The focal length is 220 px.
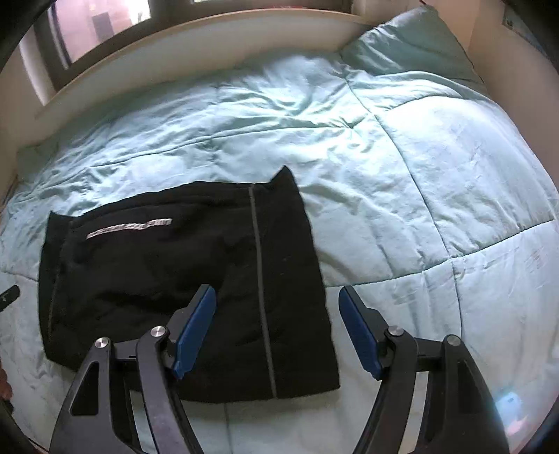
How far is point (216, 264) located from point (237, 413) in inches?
8.27

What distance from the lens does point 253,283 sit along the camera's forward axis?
0.885 ft

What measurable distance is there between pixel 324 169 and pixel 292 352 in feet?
0.99

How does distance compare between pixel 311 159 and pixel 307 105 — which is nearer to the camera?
pixel 311 159

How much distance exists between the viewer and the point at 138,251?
0.827ft

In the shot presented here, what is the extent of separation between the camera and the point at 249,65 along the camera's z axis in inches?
19.68

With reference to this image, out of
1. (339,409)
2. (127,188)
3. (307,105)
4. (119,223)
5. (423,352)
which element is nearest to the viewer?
(423,352)

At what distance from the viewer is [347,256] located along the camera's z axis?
1.025 feet

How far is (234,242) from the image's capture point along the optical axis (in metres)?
0.29

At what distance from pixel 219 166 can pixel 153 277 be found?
0.25 meters

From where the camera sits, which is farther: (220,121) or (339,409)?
(220,121)

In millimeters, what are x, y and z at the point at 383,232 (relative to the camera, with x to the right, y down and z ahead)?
(161, -5, 313)

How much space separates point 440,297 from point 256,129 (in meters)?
0.46

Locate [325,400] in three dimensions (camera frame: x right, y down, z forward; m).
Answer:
(0.056, 0.205, 0.208)

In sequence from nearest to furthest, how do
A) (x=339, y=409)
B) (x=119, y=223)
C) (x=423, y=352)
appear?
(x=423, y=352)
(x=339, y=409)
(x=119, y=223)

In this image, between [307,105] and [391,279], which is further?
[307,105]

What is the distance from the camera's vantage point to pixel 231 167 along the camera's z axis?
0.39 m

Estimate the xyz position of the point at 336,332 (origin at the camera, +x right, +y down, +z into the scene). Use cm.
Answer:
(7.4, 13.0, 26.1)

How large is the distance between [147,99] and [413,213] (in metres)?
0.76

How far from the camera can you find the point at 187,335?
7.4 centimetres

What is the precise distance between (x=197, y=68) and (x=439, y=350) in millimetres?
800

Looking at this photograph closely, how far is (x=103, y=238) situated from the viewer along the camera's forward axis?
0.25 metres

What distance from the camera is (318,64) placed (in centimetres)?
46.3
